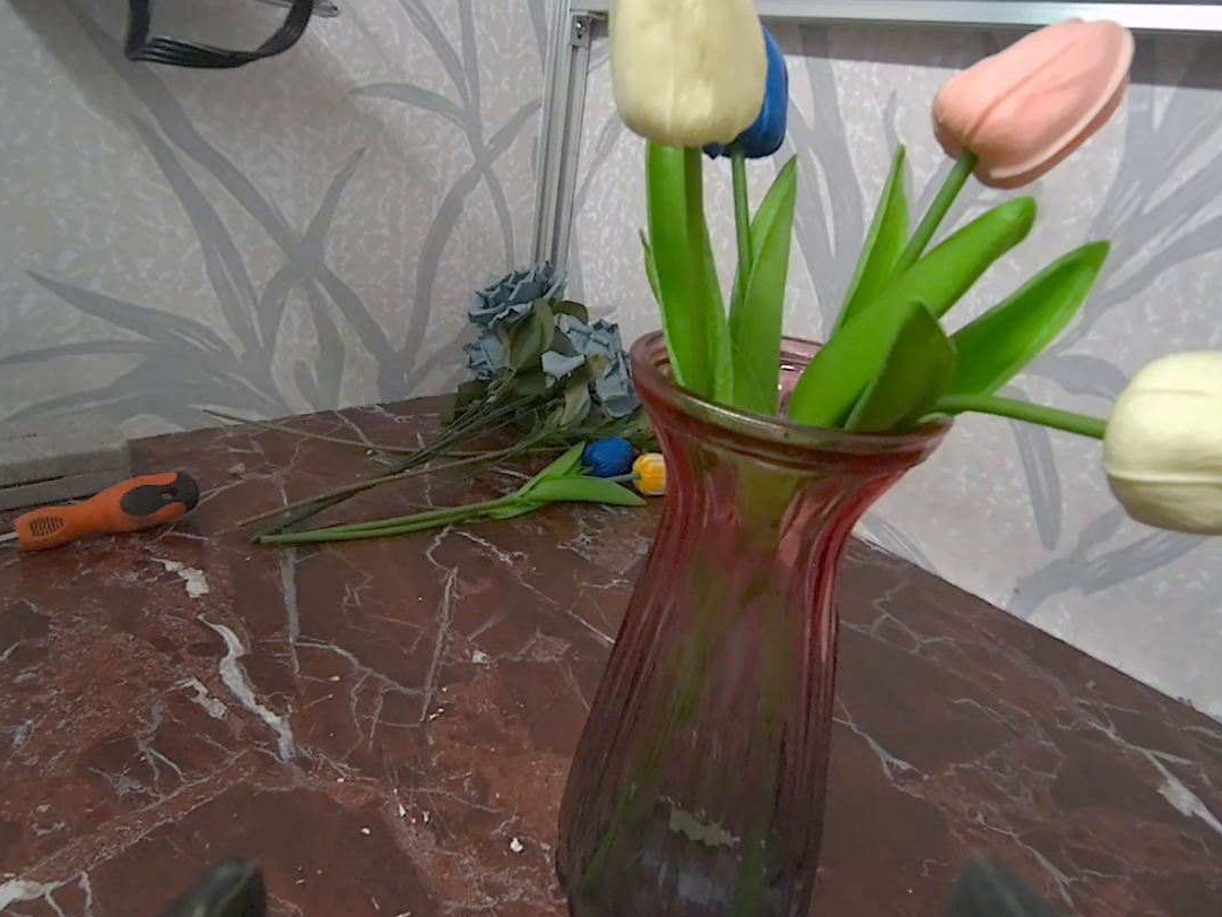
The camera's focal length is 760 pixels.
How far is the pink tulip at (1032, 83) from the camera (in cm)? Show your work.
Real size ≈ 3.1 cm
Opposite edges: (1011, 45), (1072, 152)
Size in pixels = √((1072 − 1011)² + (152 − 45)²) = 123 px
Distance from the camera = focal length × real size ÷ size in pixels = 760 × 3.1 ÷ 123 = 19.2 cm
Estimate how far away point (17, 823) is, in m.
0.310
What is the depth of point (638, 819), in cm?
26.2
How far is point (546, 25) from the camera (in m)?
0.838
